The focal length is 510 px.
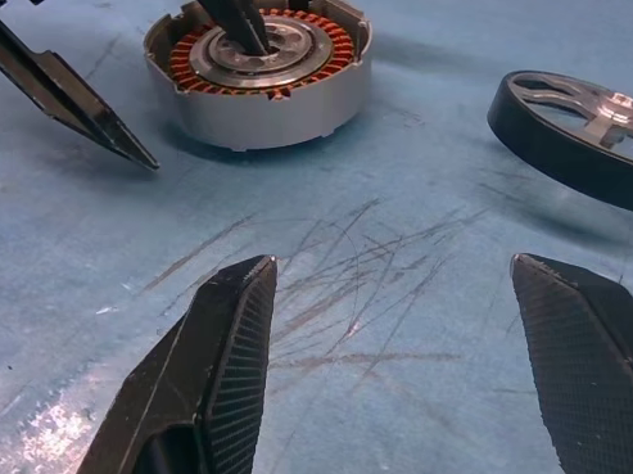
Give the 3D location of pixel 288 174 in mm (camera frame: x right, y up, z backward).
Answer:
(-11, 25, -203)

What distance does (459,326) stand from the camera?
155 millimetres

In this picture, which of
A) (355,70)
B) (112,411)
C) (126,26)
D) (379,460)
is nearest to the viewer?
(112,411)

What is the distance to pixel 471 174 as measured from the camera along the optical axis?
0.200 meters

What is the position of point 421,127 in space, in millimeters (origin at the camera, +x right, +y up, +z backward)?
(47, 48, -222)

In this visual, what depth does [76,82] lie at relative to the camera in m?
0.183

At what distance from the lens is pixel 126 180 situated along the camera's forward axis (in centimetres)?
20.2

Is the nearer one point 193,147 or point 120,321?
point 120,321

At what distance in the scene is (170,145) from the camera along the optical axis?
0.710 ft

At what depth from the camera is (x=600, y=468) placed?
0.235 feet

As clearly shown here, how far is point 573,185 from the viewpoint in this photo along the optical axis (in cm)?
16.0

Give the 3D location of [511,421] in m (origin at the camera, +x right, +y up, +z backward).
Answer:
(0.053, -0.050, -0.136)

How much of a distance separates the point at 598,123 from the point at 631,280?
2.20 inches

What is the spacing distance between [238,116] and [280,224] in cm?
4.7

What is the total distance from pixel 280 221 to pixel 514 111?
91 millimetres

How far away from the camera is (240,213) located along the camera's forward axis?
0.189 meters

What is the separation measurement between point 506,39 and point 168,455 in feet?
0.949

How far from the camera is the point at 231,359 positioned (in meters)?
0.073

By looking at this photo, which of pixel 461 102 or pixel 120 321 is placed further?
pixel 461 102

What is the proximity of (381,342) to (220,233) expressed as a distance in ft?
0.230

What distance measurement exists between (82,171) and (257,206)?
0.075 m

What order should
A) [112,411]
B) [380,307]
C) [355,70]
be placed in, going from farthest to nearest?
[355,70], [380,307], [112,411]

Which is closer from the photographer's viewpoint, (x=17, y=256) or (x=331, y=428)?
(x=331, y=428)
